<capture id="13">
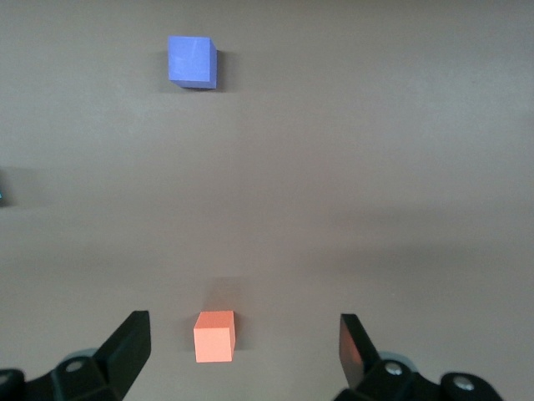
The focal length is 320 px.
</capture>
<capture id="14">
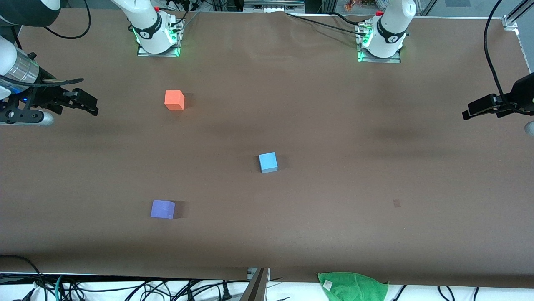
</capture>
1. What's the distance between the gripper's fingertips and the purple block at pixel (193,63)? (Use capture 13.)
About 404 mm
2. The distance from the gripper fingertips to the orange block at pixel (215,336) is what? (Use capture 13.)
About 416 mm
